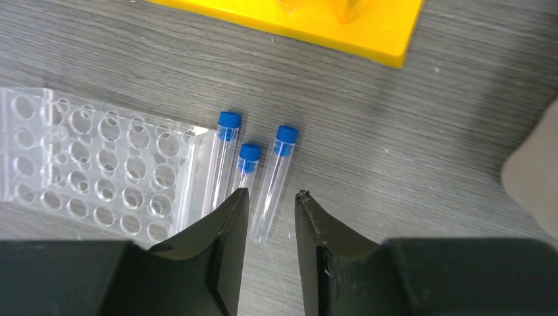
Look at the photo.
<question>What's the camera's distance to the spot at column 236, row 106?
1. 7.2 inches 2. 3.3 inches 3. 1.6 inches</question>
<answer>1. 7.2 inches</answer>
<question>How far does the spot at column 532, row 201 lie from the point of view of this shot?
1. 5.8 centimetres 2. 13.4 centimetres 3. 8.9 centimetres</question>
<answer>2. 13.4 centimetres</answer>
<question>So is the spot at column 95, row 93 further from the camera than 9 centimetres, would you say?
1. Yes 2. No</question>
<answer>1. Yes</answer>
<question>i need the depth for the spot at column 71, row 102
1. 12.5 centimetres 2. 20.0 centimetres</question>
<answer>2. 20.0 centimetres</answer>
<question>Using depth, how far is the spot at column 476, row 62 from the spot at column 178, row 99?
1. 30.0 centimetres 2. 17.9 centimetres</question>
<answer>2. 17.9 centimetres</answer>
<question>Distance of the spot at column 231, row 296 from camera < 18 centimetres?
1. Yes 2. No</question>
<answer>1. Yes</answer>
